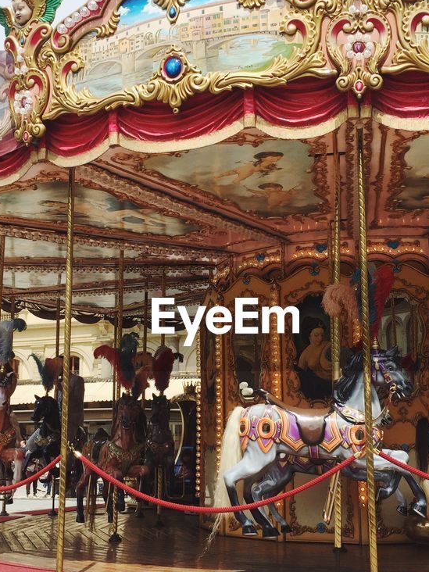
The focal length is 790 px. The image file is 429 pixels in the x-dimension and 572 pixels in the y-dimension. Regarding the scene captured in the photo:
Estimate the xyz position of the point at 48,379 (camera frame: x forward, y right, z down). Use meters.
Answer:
(10.88, -2.29, 1.29)

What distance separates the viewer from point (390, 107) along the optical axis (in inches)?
213

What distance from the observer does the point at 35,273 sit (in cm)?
1235

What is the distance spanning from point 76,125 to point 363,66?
7.18 ft

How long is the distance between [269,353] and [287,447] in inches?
116

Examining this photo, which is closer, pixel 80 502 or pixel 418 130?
pixel 418 130

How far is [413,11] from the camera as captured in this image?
5.24 metres

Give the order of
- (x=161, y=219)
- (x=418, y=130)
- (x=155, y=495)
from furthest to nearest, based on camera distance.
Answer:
1. (x=155, y=495)
2. (x=161, y=219)
3. (x=418, y=130)

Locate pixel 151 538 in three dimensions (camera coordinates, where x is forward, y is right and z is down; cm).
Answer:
(912, -73, 295)

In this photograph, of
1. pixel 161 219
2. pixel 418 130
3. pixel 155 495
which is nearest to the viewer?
pixel 418 130

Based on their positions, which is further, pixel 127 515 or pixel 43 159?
pixel 127 515

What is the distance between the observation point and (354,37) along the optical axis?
5.28m

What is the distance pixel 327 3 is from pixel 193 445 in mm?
9127

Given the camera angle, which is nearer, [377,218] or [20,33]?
[20,33]

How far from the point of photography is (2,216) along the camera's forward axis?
8.71 metres

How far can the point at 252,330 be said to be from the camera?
973 centimetres

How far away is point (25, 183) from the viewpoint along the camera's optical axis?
23.4ft

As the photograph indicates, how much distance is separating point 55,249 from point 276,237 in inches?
122

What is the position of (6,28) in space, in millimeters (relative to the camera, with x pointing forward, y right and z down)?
(6336, -1643, -2034)

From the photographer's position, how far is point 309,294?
939 centimetres

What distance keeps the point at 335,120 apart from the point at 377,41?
0.57 meters

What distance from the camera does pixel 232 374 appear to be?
991 centimetres

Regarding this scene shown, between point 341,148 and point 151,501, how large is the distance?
3334mm
